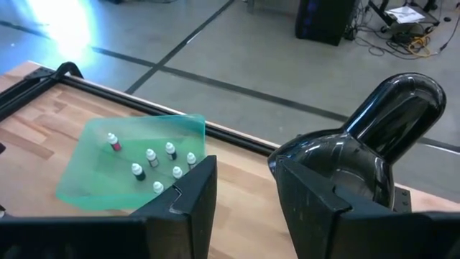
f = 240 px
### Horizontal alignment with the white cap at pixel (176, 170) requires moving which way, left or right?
left

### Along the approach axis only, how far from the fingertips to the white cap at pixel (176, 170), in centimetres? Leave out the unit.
30.0

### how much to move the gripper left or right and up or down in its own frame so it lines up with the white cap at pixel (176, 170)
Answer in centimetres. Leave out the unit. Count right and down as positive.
[-11.3, 18.0]

